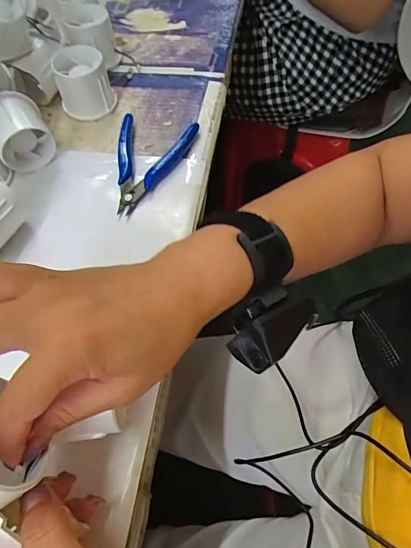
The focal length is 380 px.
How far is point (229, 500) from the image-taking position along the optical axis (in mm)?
488

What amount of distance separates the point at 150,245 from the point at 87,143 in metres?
0.141

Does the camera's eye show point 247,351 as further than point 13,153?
No

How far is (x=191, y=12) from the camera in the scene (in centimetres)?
50.0

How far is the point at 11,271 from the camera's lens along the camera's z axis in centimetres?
18.5

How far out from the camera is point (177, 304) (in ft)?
0.629

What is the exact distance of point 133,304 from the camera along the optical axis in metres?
0.183

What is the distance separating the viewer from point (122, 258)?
34.5 cm

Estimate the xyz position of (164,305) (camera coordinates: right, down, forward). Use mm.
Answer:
(-20, 16, 189)

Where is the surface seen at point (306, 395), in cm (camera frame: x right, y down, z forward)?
(10.4, 12.5, 38.6)

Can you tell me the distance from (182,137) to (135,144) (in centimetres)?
5.5

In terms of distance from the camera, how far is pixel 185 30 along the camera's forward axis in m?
0.478

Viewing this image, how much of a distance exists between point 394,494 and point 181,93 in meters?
0.421

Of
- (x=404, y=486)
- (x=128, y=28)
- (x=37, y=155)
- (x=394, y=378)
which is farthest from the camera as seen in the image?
(x=128, y=28)

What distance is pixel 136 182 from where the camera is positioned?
349 millimetres

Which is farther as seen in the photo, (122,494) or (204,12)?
(204,12)

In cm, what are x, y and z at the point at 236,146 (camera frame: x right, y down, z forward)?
(7.0, -28.3, 83.5)

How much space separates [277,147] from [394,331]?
58.6 centimetres

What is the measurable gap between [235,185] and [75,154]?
0.558 m

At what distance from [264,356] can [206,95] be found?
30.7 centimetres

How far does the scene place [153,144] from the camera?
38.6cm

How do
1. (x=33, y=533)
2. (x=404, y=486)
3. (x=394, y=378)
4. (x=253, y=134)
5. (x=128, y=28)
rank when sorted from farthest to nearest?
(x=253, y=134)
(x=128, y=28)
(x=394, y=378)
(x=404, y=486)
(x=33, y=533)

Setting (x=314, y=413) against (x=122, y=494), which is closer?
(x=122, y=494)
